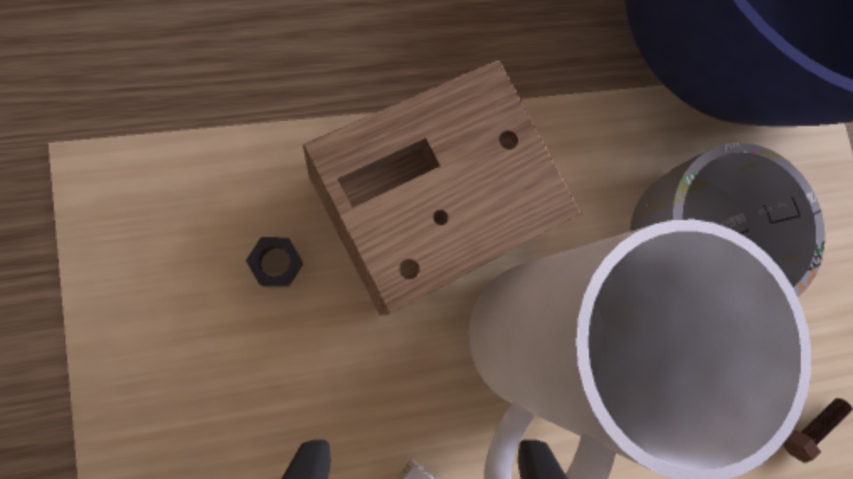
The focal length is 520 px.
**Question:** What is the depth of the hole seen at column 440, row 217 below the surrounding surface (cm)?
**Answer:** about 0.6 cm

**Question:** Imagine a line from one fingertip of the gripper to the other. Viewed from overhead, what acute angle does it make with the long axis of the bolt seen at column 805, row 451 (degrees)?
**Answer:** about 35 degrees

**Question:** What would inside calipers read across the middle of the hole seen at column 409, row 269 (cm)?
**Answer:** about 0.7 cm

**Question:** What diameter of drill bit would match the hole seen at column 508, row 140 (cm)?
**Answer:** about 0.8 cm

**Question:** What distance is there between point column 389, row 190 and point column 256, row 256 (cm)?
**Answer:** about 6.3 cm

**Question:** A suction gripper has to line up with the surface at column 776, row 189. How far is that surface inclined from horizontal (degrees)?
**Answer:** about 88 degrees

